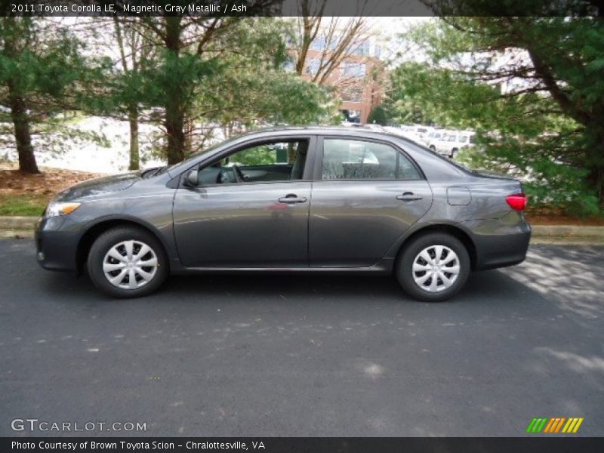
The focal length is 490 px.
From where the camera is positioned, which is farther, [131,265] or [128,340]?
[131,265]

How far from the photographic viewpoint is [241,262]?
4.50 m

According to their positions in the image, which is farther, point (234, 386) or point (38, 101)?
point (38, 101)

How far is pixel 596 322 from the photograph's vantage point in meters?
4.17

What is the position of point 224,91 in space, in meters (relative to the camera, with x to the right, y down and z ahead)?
(-1.26, -2.20, 7.93)

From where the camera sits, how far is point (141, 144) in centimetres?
891

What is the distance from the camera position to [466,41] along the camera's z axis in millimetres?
7867

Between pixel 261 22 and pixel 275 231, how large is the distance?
4.76 meters

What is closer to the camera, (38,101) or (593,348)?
(593,348)

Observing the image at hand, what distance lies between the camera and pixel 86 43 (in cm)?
714

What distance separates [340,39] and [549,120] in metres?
7.51

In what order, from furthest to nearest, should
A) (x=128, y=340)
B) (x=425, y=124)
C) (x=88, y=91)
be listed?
(x=425, y=124) → (x=88, y=91) → (x=128, y=340)

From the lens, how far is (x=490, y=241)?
4535mm

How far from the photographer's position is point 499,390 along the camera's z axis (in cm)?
311

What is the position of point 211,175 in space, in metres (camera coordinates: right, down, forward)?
(-0.88, -0.49, 4.72)

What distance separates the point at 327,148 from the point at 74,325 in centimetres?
266

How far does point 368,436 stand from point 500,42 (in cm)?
688

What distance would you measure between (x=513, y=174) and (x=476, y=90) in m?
1.52

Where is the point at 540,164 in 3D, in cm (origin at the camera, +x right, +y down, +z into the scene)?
(358, -92, 729)

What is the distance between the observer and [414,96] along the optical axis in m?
8.23

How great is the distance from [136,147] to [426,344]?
7038 millimetres

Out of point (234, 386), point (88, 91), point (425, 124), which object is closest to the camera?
point (234, 386)

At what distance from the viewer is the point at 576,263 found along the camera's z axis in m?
5.85
